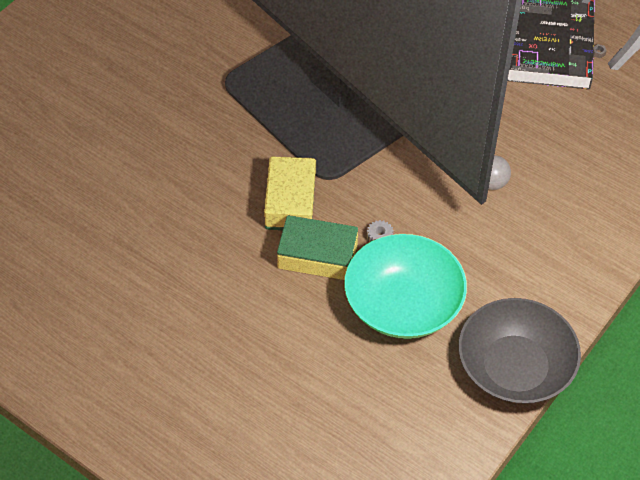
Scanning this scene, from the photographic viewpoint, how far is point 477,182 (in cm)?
159.2

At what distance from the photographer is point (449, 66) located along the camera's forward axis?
1506 mm

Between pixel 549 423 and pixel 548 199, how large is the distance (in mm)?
900

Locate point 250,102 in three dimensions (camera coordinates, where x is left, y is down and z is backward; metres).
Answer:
(0.089, -0.175, -1.792)

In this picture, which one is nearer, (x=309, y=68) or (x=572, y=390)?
(x=309, y=68)

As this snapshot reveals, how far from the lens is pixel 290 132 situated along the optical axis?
176.4 cm

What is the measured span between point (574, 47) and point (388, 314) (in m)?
0.47

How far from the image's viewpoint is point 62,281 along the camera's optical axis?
64.72 inches

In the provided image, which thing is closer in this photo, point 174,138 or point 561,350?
point 561,350

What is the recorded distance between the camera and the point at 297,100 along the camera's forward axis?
179.5 cm

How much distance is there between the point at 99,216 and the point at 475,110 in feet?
1.59

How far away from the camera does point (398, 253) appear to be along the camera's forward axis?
1.65 meters

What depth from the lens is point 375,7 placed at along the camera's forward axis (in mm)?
1562

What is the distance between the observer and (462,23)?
1441mm

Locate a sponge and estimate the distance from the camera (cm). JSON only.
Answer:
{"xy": [289, 190], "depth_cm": 167.8}

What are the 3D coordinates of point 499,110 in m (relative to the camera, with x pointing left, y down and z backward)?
(-0.189, -0.136, -1.481)

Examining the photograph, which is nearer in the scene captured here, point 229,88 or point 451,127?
point 451,127

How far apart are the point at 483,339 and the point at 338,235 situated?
0.21 m
